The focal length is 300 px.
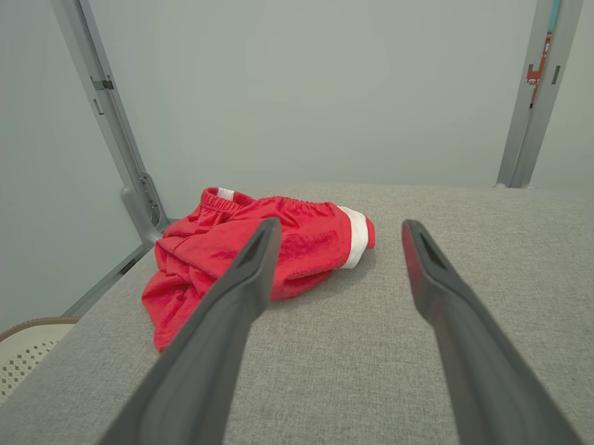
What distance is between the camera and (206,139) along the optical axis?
813mm

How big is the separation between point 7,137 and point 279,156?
521 millimetres

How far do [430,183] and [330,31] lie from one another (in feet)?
1.359

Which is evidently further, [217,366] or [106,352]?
[106,352]

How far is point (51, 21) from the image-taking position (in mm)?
596

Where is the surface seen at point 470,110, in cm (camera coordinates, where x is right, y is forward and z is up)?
(37.3, 60.4, 24.2)

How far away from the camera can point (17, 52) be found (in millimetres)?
551

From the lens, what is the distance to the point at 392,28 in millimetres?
567

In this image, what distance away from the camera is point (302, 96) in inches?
27.01

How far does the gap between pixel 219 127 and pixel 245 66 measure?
17.0 cm

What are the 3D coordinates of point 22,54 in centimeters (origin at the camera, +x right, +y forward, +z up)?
(-49.7, 55.9, 30.5)

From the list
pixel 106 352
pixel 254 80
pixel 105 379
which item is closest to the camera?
pixel 105 379

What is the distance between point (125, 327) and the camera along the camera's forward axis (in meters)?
0.277

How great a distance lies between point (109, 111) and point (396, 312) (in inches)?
33.19

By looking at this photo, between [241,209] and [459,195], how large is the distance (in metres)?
0.284

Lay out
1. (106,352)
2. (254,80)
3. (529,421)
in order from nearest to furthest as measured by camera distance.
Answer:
(529,421) < (106,352) < (254,80)

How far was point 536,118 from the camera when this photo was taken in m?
0.579

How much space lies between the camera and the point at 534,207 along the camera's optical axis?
1.111ft

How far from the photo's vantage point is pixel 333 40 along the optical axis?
23.94 inches

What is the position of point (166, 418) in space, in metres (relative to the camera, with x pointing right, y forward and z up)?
(-0.023, 0.055, -0.034)

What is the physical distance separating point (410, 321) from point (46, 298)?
2.421 feet

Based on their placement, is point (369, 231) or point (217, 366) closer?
point (217, 366)

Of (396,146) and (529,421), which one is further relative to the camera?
(396,146)
